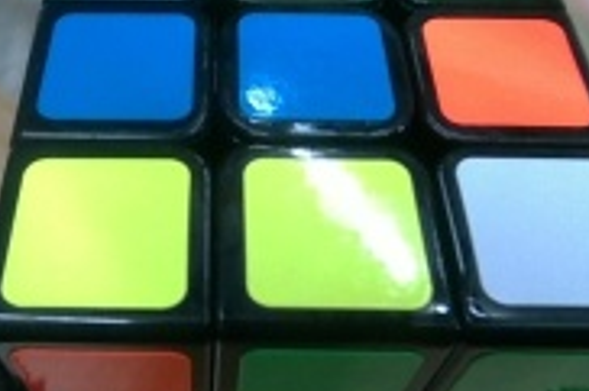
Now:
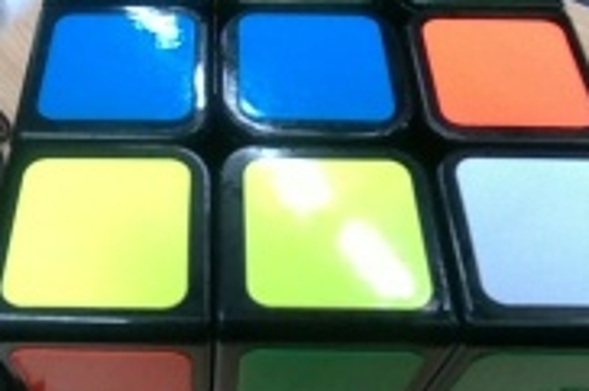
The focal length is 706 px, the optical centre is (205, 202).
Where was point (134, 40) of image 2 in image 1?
moved
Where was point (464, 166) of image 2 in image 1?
moved
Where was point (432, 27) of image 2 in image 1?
moved
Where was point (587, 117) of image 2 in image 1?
on the gripper
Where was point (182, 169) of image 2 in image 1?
moved
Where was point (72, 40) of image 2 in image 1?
moved
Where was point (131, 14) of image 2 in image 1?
moved
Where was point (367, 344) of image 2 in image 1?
on the gripper
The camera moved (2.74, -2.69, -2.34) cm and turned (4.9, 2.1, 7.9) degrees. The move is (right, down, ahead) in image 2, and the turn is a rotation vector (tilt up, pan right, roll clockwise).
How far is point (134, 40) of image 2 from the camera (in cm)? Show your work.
In image 1: it moved, so can't triangulate
Depth ≈ 7.3 cm
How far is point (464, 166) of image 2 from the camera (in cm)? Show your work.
In image 1: it moved, so can't triangulate
Depth ≈ 6.7 cm
